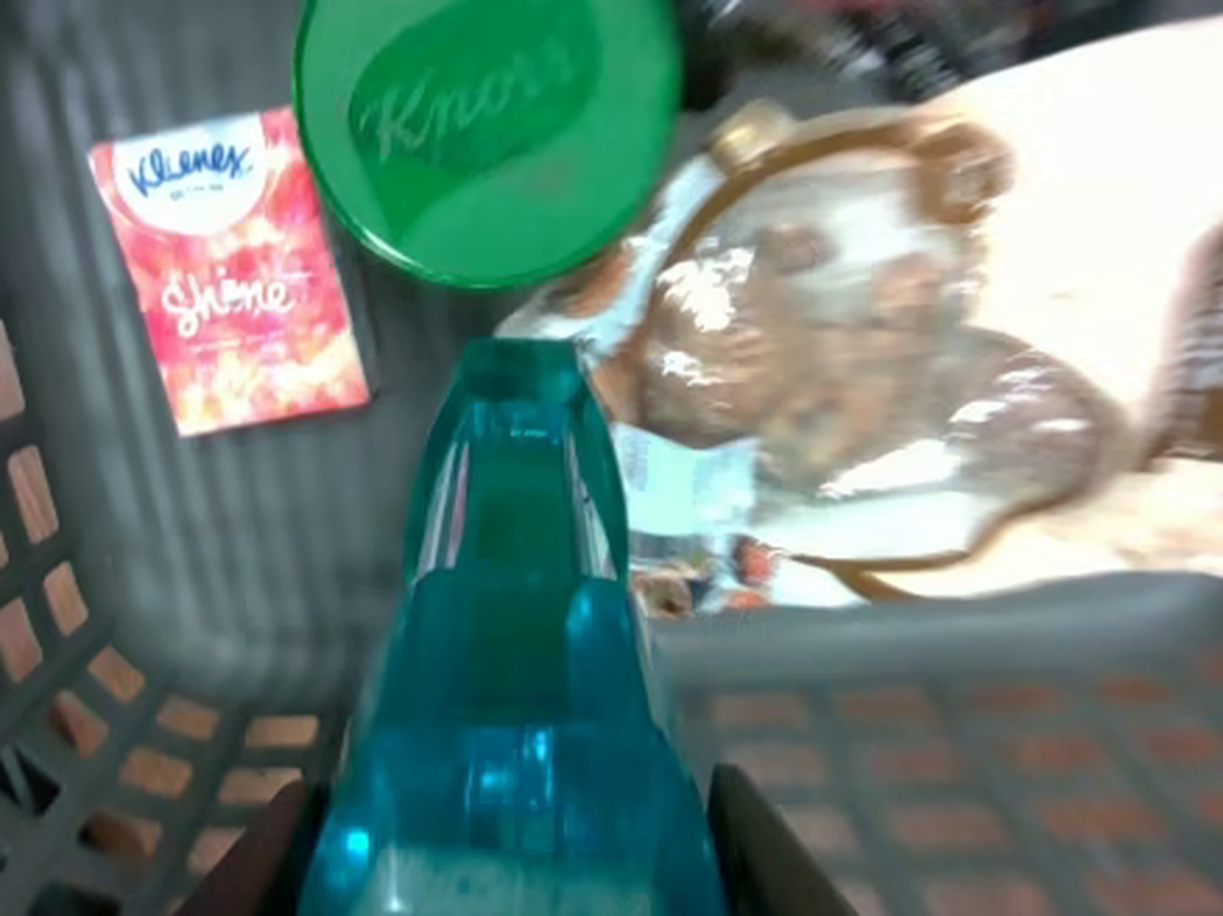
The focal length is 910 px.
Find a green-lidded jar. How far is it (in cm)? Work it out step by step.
Position in the image: (487, 107)
Opposite edges: (305, 143), (668, 143)
Size in pixels = 668 - 305 = 363 px
Real size ≈ 6.2 cm
Depth = focal length · real size / size in pixels = 910 · 6.2 / 363 = 15.5 cm
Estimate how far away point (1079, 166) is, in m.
0.20
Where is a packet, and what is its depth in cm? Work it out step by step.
Position in the image: (208, 185)
Opposite edges: (188, 126), (269, 419)
Size in pixels = √((269 - 188)² + (419 - 126)²) = 304 px
Real size ≈ 7.0 cm
Depth = focal length · real size / size in pixels = 910 · 7.0 / 304 = 21.0 cm
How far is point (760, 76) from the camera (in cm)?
21.8
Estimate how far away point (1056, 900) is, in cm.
20.8
